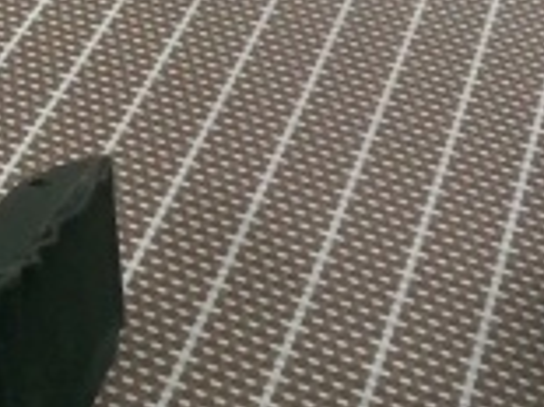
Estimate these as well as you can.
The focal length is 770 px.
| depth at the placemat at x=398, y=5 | 5 inches |
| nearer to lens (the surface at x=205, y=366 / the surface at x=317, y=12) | the surface at x=205, y=366 |
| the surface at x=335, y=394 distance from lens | 4 inches |
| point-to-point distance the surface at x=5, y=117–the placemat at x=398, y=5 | 3 inches |
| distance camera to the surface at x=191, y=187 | 5 inches |
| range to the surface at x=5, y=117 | 5 inches |
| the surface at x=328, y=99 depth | 5 inches |
